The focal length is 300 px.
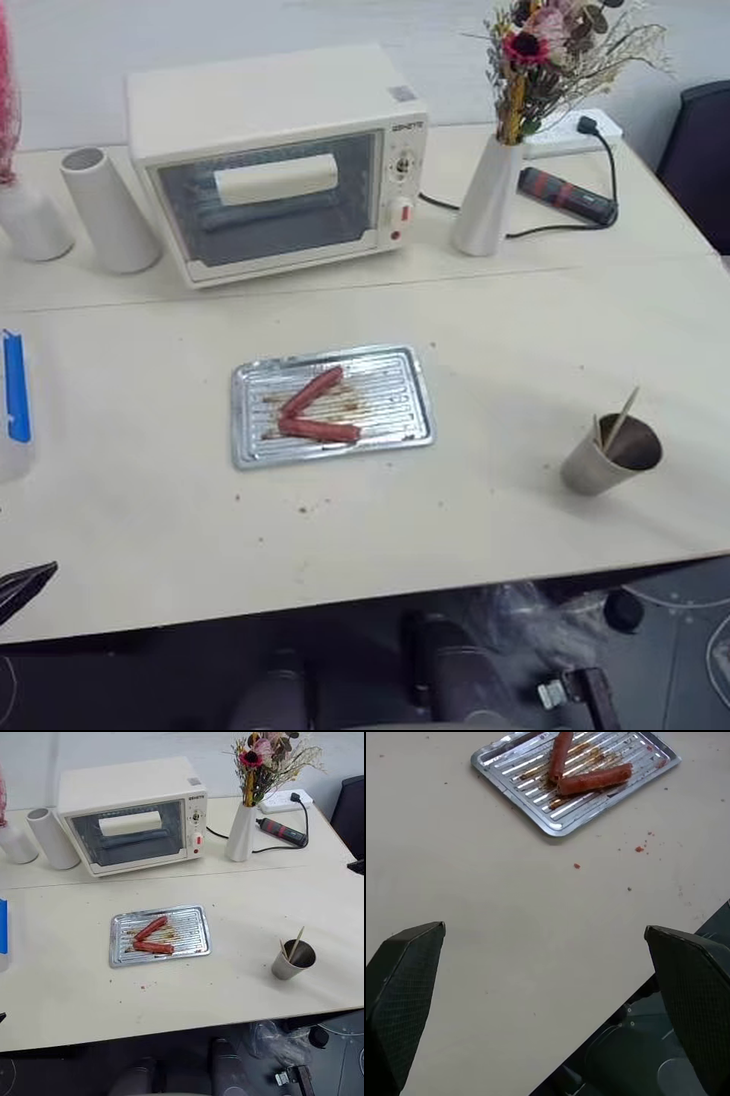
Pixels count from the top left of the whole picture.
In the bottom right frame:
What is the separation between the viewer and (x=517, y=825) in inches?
13.31

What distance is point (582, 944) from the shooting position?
11.39 inches

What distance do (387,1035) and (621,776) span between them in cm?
37.8

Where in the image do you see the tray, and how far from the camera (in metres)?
[533,795], 0.350 metres

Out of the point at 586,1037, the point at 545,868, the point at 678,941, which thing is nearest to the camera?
the point at 678,941

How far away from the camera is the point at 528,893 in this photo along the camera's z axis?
0.305m

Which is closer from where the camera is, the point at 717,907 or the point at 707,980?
the point at 707,980

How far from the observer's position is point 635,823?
35.5 centimetres

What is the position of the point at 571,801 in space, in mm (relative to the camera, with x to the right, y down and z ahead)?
(27, -132, 352)

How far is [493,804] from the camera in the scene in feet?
1.140

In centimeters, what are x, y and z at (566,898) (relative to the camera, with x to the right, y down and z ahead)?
(1.8, -1.6, 30.7)

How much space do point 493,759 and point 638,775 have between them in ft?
0.593

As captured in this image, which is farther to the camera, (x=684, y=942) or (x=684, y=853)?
(x=684, y=853)

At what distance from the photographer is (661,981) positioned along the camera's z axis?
8.9cm

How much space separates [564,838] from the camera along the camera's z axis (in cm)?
33.7

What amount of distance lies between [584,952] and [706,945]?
0.210 m

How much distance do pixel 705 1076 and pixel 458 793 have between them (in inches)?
14.26

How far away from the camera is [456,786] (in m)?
0.353
